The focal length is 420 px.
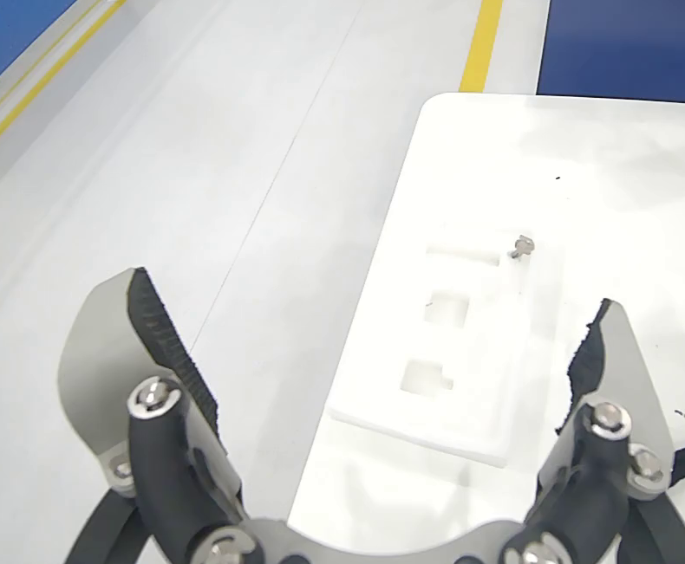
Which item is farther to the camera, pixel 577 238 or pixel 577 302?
pixel 577 238

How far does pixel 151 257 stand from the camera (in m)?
1.558

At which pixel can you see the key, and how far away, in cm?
(524, 245), 50.0 cm

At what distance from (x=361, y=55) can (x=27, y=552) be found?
213.3 centimetres

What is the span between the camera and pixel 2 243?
182.3 centimetres

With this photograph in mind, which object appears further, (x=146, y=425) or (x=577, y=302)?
(x=577, y=302)

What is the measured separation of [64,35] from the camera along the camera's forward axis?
2.742 metres

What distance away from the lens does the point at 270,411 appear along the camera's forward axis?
116.5cm

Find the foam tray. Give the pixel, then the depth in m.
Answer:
(494,447), 0.395 m

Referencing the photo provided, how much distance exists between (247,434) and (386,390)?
80.6 centimetres

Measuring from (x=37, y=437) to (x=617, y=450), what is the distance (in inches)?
63.68

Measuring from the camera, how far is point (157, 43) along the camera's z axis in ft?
7.854

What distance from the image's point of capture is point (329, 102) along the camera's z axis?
1.771m

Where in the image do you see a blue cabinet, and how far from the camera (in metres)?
[672,46], 0.601 metres

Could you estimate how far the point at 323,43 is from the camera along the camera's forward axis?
2.007 meters

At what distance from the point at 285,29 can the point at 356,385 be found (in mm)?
2230

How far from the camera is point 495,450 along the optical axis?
0.392 meters

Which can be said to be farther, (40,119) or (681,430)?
(40,119)

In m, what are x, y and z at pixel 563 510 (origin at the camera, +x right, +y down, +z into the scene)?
(0.036, 0.038, 0.063)

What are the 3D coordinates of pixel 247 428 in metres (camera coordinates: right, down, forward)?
(-0.258, 0.400, 1.157)
